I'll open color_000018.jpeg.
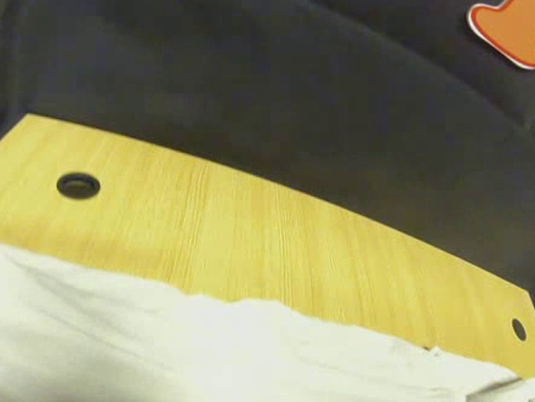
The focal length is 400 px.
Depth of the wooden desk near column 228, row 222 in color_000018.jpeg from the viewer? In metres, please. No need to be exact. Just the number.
0.56
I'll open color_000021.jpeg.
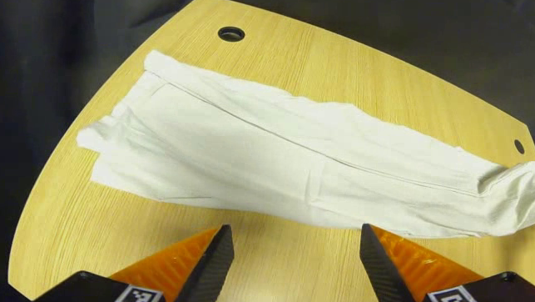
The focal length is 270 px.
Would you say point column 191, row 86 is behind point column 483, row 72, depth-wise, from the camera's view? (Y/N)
N
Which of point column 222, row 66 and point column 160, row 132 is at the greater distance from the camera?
point column 222, row 66
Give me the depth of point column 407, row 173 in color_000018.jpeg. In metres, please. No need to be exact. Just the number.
0.61
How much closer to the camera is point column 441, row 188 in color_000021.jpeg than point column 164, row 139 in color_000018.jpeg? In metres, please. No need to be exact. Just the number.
0.17
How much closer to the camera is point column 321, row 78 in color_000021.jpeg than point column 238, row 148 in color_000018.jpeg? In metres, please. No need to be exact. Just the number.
0.08
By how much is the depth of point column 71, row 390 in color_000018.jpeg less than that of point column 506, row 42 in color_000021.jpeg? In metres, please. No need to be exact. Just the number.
0.12
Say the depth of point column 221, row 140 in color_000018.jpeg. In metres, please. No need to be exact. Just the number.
0.59
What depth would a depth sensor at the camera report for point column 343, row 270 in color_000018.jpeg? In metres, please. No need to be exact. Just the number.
0.58
